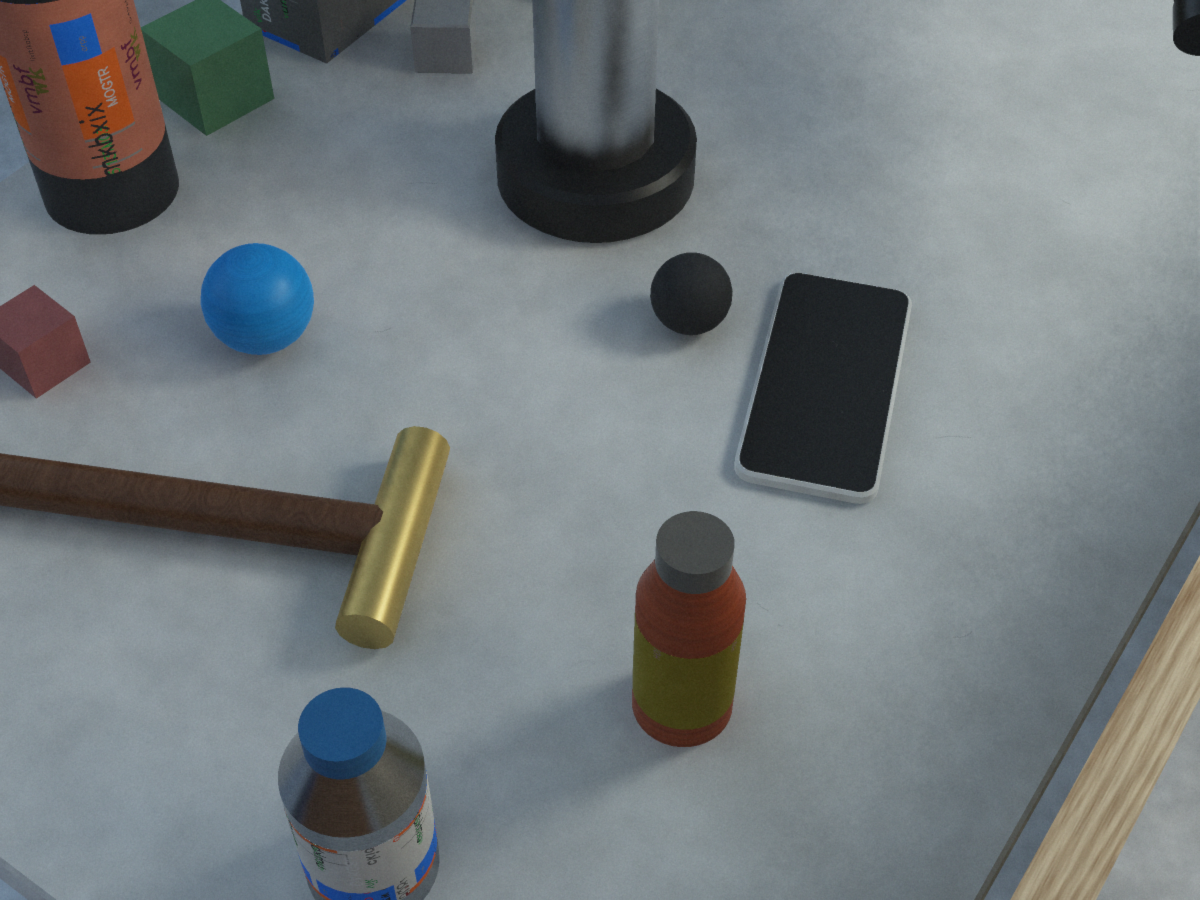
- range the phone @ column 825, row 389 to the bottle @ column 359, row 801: 13.6 inches.
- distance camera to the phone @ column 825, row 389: 31.9 inches.
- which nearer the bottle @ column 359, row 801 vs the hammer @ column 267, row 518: The bottle.
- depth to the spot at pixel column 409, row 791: 23.1 inches.
